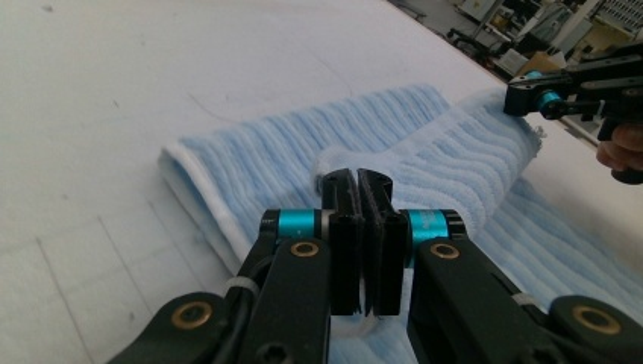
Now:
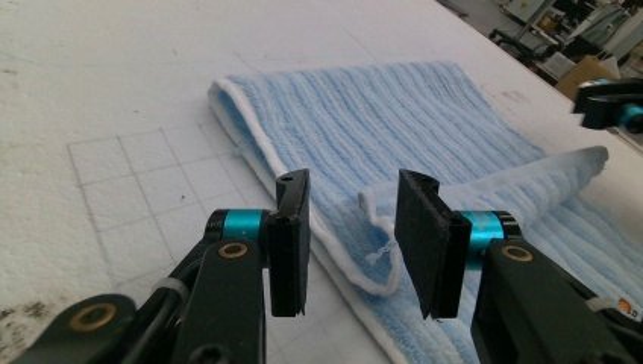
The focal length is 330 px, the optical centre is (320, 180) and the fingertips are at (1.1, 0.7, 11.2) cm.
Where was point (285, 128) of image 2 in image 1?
[255, 197]
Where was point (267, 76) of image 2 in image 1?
[229, 132]
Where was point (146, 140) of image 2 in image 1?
[79, 238]
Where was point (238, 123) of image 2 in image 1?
[199, 199]
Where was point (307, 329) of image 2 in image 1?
out of view
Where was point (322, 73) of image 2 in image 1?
[293, 117]
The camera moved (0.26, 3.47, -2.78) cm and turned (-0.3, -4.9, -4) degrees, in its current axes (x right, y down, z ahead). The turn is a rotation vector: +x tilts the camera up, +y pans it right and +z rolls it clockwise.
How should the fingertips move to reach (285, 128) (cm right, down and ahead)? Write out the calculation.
Match in image 1: (255, 197)
Lens distortion: small
Without the rotation = (255, 197) rotated by (0.3, 4.9, 4) degrees = (283, 192)
Parallax in y = 192 - 128 = 64 px
Pixels from centre = 192 - 180 = 12 px
Depth = (focal length · move down - pixels from centre · move ahead) / parallax = (330 · 3.47 - 12 · (-2.78)) / 64 = (1145.1 - (-33.36)) / 64 = 1178.46 / 64 = 18.4 cm
Right of the camera = (x - centre x) · depth / focal length = (285 - 320) · 18.4 / 330 = -2.0 cm
Down from the camera = (y - centre y) · depth / focal length = (128 - 180) · 18.4 / 330 = -2.9 cm
Offset = (right, down, depth) - fingertips = (-2.0, -2.9, 18.4) - (1.1, 0.7, 11.2) = (-3.1, -3.6, 7.2) cm
Would closing now pinch that exact spot? no
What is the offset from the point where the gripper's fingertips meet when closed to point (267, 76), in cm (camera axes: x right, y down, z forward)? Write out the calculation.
Match in image 1: (229, 132)
Lens distortion: small
Without the rotation = (229, 132) rotated by (0.3, 4.9, 4) degrees = (262, 126)
Parallax in y = 126 - 76 = 50 px
Pixels from centre = 126 - 180 = -54 px
Depth = (focal length · move down - pixels from centre · move ahead) / parallax = (330 · 3.47 - (-54) · (-2.78)) / 50 = (1145.1 - 150.12) / 50 = 994.98 / 50 = 19.9 cm
Right of the camera = (x - centre x) · depth / focal length = (267 - 320) · 19.9 / 330 = -3.2 cm
Down from the camera = (y - centre y) · depth / focal length = (76 - 180) · 19.9 / 330 = -6.3 cm
Offset = (right, down, depth) - fingertips = (-3.2, -6.3, 19.9) - (1.1, 0.7, 11.2) = (-4.3, -7.0, 8.7) cm
Would closing now pinch that exact spot? no
